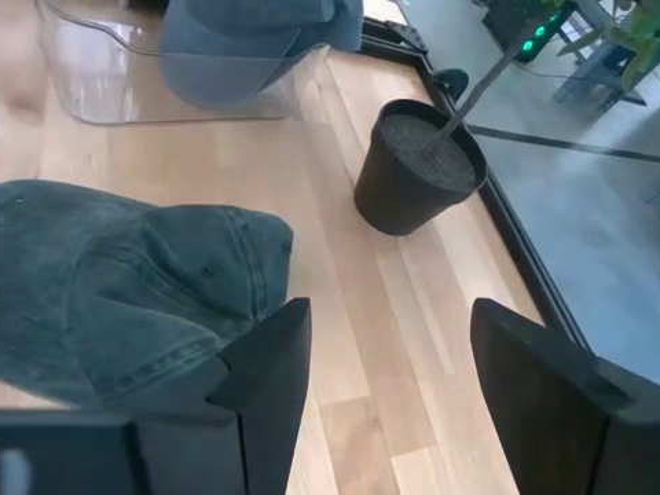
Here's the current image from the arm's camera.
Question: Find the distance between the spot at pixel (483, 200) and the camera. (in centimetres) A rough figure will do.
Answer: ~57 cm.

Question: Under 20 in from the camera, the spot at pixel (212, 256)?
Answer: Yes.

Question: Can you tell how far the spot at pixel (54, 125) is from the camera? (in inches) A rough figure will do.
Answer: ~15 in.

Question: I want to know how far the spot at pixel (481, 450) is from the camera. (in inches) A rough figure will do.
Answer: ~14 in.

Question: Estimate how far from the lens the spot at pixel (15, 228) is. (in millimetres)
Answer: ~289 mm.

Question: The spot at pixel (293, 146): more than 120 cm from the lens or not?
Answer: No.

